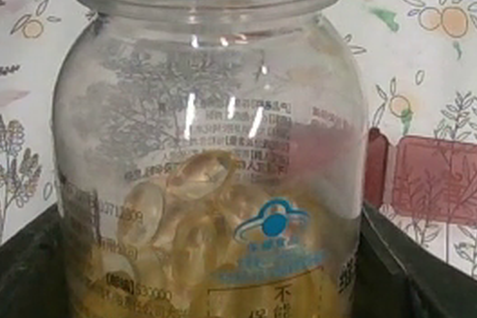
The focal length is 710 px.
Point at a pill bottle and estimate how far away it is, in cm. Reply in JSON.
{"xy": [210, 118], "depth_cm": 9.5}
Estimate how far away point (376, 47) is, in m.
0.271
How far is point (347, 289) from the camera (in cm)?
11.5
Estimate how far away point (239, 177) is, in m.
0.097
